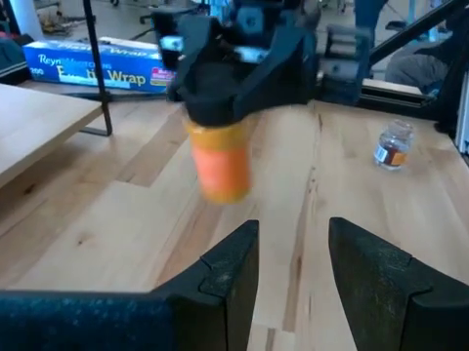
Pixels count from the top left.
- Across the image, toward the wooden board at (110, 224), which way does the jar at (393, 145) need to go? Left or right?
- left
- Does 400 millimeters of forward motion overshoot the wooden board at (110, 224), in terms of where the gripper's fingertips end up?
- yes
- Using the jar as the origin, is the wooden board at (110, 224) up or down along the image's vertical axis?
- down
